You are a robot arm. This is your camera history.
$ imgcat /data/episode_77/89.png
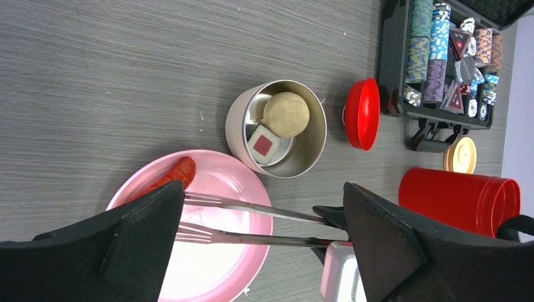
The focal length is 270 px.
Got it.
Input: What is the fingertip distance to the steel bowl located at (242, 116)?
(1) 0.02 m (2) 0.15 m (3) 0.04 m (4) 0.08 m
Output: (2) 0.15 m
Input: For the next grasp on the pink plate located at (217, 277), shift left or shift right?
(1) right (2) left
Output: (2) left
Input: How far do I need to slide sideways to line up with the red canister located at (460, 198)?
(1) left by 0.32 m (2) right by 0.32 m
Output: (2) right by 0.32 m
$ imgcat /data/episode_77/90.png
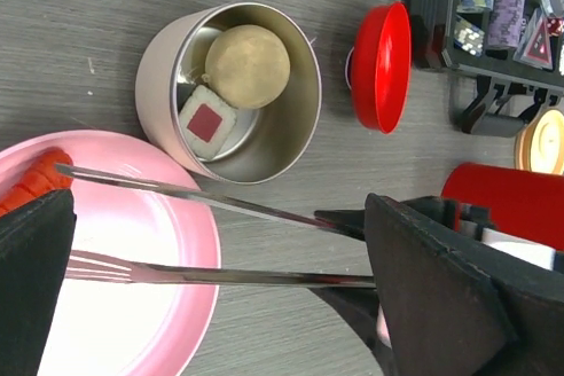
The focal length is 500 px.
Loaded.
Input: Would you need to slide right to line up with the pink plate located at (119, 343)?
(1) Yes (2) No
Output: (2) No
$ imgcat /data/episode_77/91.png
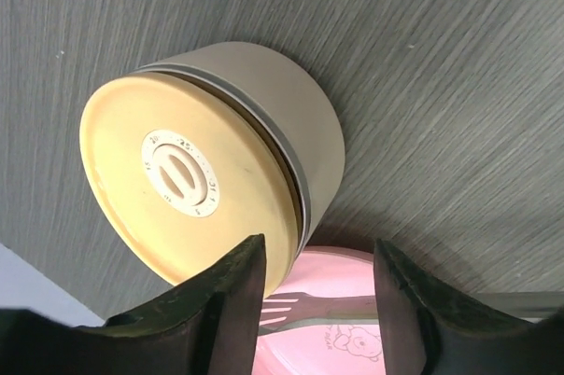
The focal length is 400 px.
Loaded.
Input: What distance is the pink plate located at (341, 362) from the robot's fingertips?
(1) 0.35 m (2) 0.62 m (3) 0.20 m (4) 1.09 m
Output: (3) 0.20 m
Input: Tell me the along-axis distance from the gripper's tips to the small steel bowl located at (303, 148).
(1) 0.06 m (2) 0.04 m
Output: (2) 0.04 m
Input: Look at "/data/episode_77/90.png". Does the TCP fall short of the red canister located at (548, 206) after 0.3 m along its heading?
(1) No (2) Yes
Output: (1) No
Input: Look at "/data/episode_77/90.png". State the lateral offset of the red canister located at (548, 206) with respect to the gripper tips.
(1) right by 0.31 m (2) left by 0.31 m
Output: (1) right by 0.31 m
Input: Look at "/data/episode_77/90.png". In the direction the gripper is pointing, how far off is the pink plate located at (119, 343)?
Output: 0.03 m
